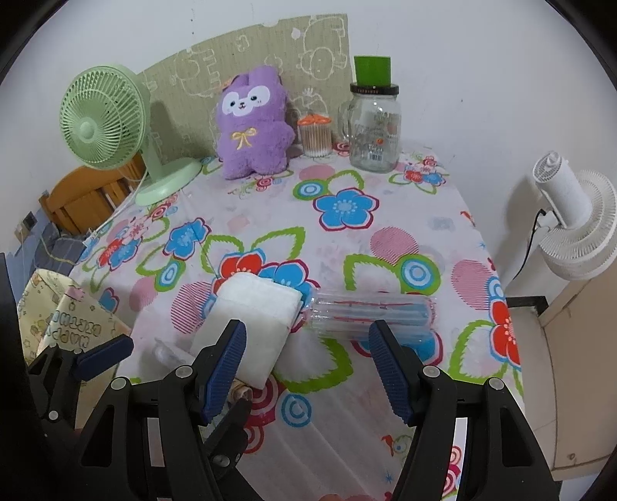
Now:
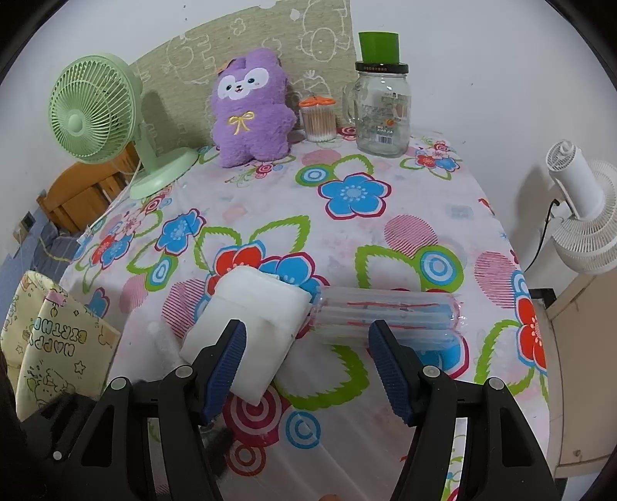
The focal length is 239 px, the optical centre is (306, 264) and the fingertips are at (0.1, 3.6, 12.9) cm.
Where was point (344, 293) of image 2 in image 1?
[333, 294]
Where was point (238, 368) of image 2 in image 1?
[239, 365]
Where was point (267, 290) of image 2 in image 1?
[266, 292]
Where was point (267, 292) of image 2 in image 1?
[266, 294]
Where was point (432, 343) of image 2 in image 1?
[407, 338]
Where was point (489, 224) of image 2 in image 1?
[469, 234]
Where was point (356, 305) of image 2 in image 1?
[342, 304]
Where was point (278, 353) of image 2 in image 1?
[276, 345]
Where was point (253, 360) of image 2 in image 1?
[255, 352]
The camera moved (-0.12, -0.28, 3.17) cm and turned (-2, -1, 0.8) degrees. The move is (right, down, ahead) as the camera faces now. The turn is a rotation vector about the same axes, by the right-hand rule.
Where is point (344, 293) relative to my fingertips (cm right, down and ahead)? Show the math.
Match in image 1: (333, 294)
Lens distortion: small
Without the rotation = (333, 294) rotated by (2, 1, -0.8) degrees = (337, 285)
Shift in y = 285 - 293 = -8 px, too small to triangulate
Estimated depth: about 16.7 cm
Right of the camera = (x - centre x) * depth / focal length = (344 - 306) * 16.7 / 239 = 2.7 cm
Down from the camera = (y - centre y) * depth / focal length = (293 - 264) * 16.7 / 239 = 2.0 cm
From the fingertips = (right, down, depth) - fingertips = (2.7, 2.0, 16.7) - (0.1, 3.6, 12.9) = (2.6, -1.6, 3.8) cm
Is that point where the fingertips would close? no
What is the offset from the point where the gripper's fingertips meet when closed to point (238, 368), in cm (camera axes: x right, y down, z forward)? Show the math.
Match in image 1: (239, 365)
Lens distortion: too large to triangulate
Estimated depth: about 13.8 cm
Right of the camera: about -4.3 cm
Down from the camera: about 6.7 cm
From the fingertips = (right, down, depth) - fingertips = (-4.3, 6.7, 13.8) - (0.1, 3.6, 12.9) = (-4.4, 3.1, 0.9) cm
Is that point where the fingertips would close? no
